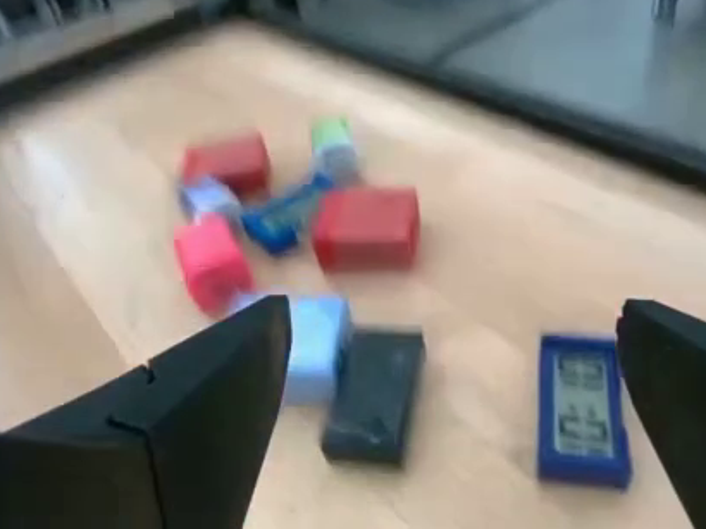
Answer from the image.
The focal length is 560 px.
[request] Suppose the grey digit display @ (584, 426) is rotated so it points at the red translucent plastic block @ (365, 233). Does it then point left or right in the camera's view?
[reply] left
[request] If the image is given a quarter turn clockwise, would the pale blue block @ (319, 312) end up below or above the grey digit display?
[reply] above
